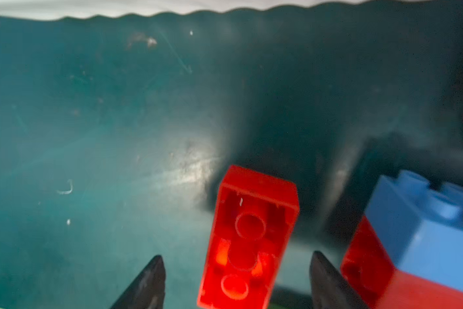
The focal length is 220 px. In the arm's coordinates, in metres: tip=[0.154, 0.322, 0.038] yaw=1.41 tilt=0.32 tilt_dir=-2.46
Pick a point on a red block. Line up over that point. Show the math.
Red block: at (256, 213)
Going straight down, the gripper lands at: (232, 258)
Error right in the picture ~ 0.011 m
Error up in the picture ~ 0.022 m
Picture right, in the arm's axes = (cos(yaw), sin(yaw)) = (cos(1.41), sin(1.41)) = (0.160, 0.987)
Picture up, in the arm's axes = (-sin(yaw), cos(yaw)) = (-0.987, 0.160)
Move = error right * picture right + error up * picture up = 0.011 * (0.160, 0.987) + 0.022 * (-0.987, 0.160) = (-0.020, 0.014) m
Target = tip + move = (0.154, 0.322) + (-0.020, 0.014) = (0.134, 0.336) m
Distance to move = sqrt((-0.020)**2 + 0.014**2) = 0.024 m
Lined up to begin with (within 0.02 m)? 0.024 >= 0.02, so no
